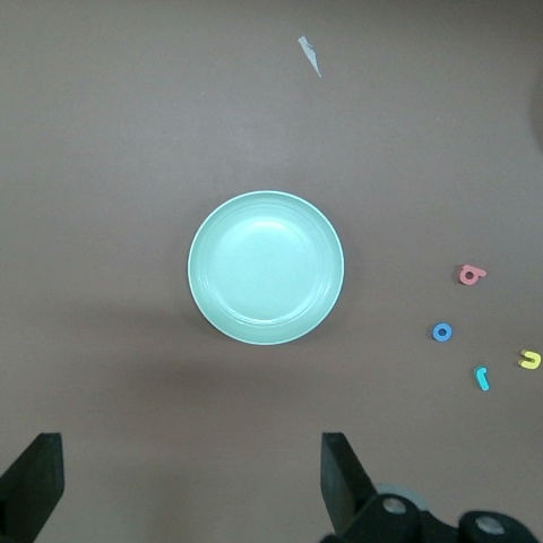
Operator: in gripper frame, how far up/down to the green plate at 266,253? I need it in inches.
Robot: up by 2.2 in
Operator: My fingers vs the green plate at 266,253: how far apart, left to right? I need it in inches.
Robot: right by 2.7 in
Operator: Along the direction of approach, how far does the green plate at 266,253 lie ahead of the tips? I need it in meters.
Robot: approx. 0.415 m
